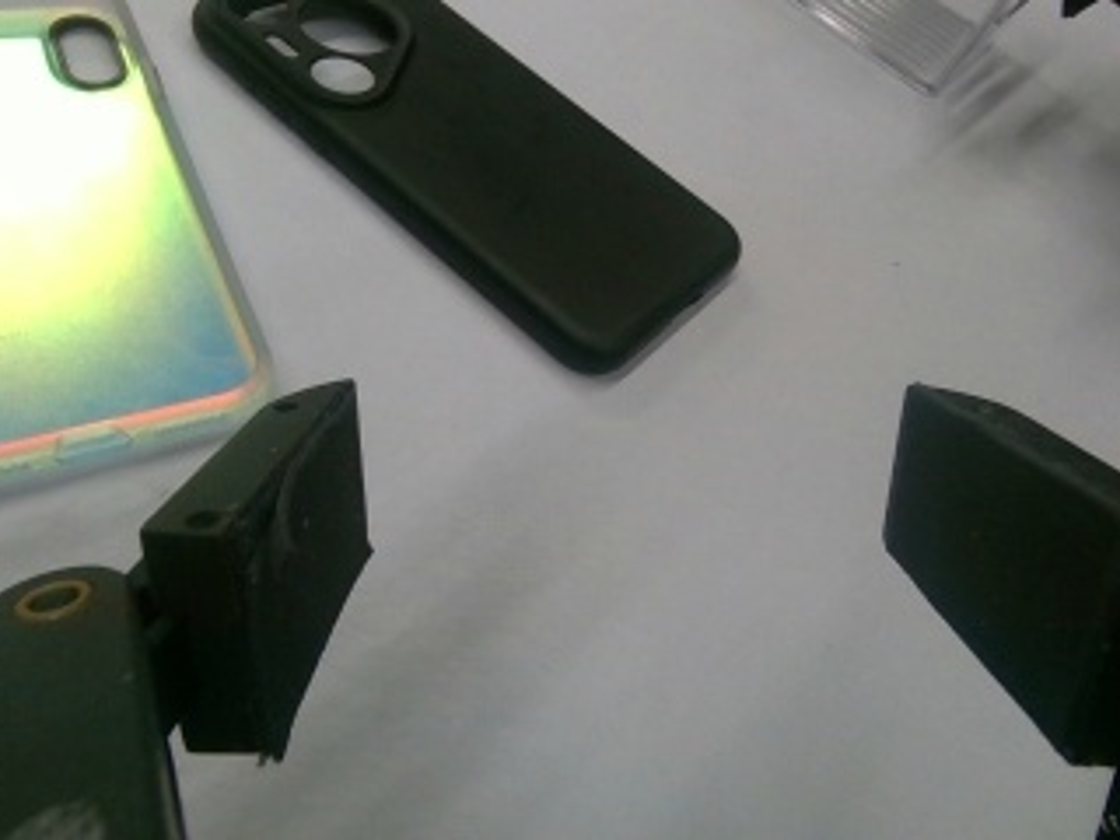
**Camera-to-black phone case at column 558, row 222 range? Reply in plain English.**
Looks like 20.7 centimeters.

